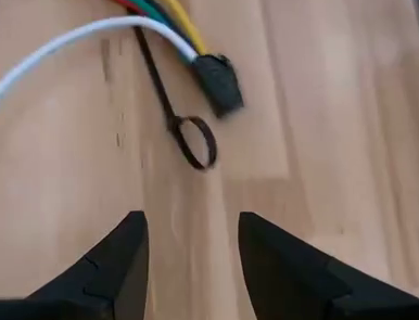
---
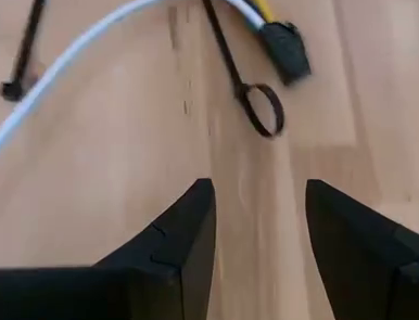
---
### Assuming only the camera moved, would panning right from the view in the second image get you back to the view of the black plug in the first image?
yes

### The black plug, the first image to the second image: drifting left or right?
right

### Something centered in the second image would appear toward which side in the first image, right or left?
left

